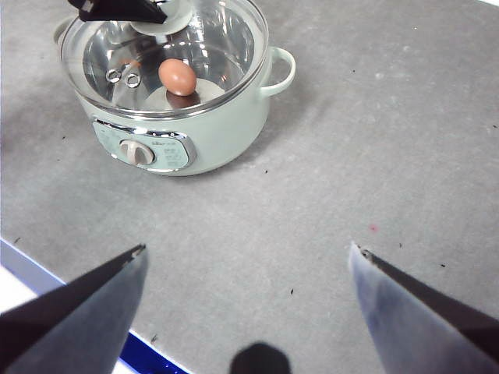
From the viewpoint of someone looking out from the camera, is the blue strip on their right or left?
left
If y counts upward from the bottom of the image, does min(y of the lid, y of the blue strip) equal the y of the lid?
no
Approaching the blue strip to sweep it over to the lid: come at it from the left or right, in camera terms?
left
